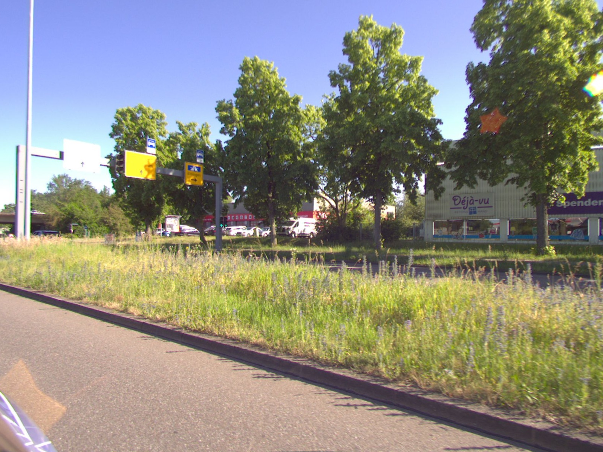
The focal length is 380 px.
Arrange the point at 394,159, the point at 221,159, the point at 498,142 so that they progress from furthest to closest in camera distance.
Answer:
the point at 221,159, the point at 394,159, the point at 498,142

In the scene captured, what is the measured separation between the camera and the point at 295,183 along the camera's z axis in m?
28.9

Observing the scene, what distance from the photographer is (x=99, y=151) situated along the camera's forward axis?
75.0 feet

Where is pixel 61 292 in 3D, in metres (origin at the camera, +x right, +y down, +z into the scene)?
(-5.14, 1.39, 8.20)

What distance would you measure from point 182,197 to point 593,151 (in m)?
33.8

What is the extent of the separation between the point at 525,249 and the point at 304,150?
1887 centimetres

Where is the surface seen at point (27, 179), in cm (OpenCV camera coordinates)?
(-1261, -207, 1765)

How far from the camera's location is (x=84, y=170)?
886 inches

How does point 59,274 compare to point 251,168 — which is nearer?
point 59,274

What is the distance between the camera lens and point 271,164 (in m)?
29.6

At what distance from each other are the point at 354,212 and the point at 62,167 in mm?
29177

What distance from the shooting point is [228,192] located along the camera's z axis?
39.5 m

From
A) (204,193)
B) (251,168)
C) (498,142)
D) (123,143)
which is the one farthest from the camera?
(123,143)

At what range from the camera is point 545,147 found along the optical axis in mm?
21457

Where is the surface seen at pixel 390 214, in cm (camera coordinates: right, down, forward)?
(801, -97, 3355)

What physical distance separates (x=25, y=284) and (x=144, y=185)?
110ft

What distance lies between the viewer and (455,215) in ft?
103

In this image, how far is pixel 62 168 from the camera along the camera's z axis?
21.4 metres

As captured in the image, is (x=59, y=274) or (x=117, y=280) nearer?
(x=117, y=280)

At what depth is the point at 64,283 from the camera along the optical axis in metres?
8.75

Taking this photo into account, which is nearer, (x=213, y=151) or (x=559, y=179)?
(x=559, y=179)

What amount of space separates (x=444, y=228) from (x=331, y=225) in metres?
10.6

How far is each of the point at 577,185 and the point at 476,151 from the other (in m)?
6.12
